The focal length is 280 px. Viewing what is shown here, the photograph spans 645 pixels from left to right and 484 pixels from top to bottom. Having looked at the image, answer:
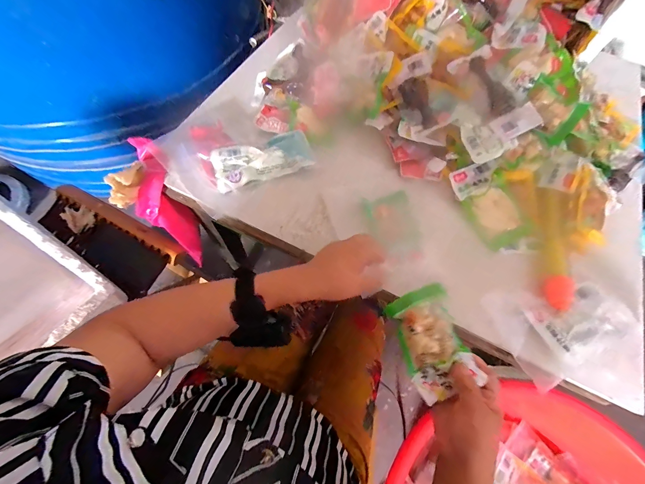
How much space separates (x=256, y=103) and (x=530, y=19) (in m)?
0.492

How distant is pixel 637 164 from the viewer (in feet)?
1.636

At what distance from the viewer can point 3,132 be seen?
70.2 centimetres

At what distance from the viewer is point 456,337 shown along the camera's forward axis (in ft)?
1.107

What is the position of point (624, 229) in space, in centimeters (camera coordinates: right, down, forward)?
(49.7, -2.1, 46.3)

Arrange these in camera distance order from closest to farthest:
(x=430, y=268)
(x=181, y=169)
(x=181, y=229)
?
(x=430, y=268) < (x=181, y=169) < (x=181, y=229)

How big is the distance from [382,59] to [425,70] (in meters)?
0.080

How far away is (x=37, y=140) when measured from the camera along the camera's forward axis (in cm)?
70.5

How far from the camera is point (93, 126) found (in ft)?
2.339

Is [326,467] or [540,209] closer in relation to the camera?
[326,467]

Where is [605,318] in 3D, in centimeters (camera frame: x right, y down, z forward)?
(38.7, 10.4, 38.4)

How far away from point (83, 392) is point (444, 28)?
697 millimetres

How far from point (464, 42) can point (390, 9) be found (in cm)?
14.9

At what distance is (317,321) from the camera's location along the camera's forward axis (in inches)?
20.74

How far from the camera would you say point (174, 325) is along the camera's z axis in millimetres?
295

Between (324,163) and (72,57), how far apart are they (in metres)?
0.791

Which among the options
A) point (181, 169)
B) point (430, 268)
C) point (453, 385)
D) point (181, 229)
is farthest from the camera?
point (181, 229)

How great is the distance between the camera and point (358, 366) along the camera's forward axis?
47.0 centimetres

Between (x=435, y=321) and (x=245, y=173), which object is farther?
(x=245, y=173)

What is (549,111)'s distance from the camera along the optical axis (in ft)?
1.460

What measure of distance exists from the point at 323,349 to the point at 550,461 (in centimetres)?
66.3

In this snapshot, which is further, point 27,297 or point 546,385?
point 27,297

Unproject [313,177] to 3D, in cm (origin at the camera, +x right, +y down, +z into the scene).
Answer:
(-1.5, -10.9, 47.3)
